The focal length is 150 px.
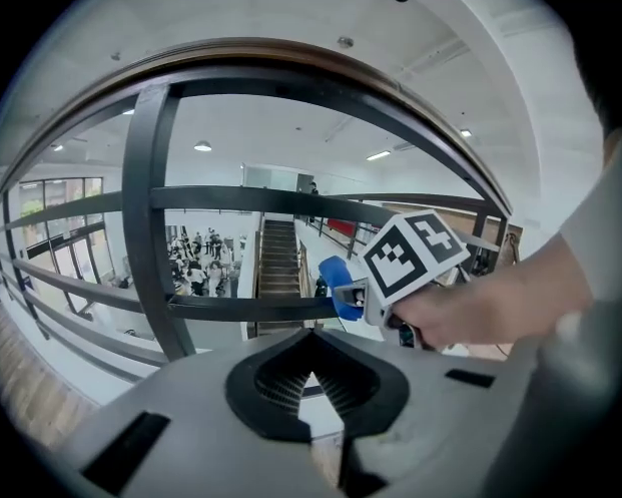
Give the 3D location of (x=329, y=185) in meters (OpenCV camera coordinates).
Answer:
(0.766, -2.691, 6.137)

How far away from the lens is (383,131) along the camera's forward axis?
3.771 metres

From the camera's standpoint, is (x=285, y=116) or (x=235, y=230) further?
(x=235, y=230)

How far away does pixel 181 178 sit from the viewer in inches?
186.16

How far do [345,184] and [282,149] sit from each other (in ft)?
9.699

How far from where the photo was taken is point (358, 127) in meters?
3.907

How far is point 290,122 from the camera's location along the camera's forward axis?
4.320 m

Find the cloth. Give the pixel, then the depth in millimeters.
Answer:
(336,282), 287 millimeters

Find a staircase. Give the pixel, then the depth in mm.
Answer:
(276, 261), 4838 mm

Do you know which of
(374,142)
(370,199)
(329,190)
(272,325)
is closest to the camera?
(370,199)

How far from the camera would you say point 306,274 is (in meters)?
4.120

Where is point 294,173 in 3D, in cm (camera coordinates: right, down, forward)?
(-81.5, -385.2, 725.3)

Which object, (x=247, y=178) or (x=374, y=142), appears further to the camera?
(x=247, y=178)

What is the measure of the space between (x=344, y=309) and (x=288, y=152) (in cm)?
641.0

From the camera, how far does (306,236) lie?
13.922ft

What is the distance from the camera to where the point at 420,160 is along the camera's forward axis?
4347 mm

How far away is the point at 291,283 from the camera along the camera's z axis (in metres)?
4.488

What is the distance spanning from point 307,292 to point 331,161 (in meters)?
5.204

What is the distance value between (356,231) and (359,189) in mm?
5336
